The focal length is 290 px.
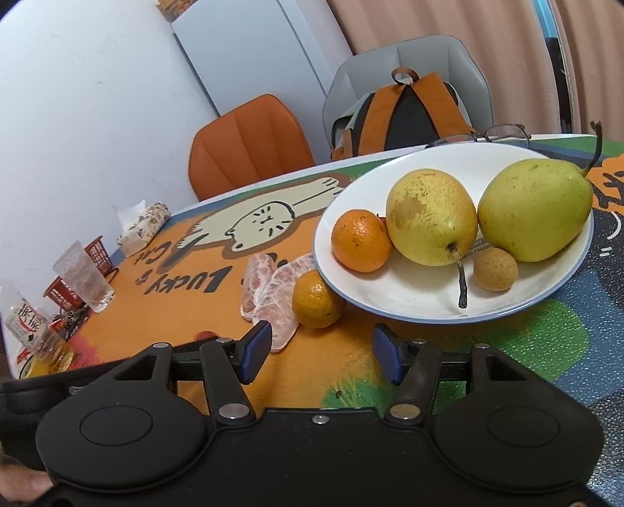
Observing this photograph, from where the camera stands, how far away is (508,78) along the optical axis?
937 mm

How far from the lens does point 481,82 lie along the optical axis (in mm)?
486

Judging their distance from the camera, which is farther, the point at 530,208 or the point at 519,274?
the point at 519,274

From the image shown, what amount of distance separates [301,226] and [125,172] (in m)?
0.826

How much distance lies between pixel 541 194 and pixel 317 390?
0.557 ft

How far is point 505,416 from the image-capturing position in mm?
48

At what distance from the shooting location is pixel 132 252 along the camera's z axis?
1.887 ft

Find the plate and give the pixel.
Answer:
[437,312]

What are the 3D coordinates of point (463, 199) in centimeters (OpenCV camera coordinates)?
(8.5, -3.5, 15.5)

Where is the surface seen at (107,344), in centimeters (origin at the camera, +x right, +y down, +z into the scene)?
(-30.2, 12.2, 31.7)

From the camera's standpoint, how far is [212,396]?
0.062 metres

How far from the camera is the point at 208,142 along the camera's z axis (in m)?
1.015

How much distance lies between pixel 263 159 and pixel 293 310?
95.1 cm

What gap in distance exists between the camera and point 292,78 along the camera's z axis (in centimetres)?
91.1

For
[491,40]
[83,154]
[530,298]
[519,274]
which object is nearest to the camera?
[530,298]

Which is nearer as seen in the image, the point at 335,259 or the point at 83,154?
the point at 335,259

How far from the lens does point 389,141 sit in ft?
1.921

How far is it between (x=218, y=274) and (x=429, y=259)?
248 mm
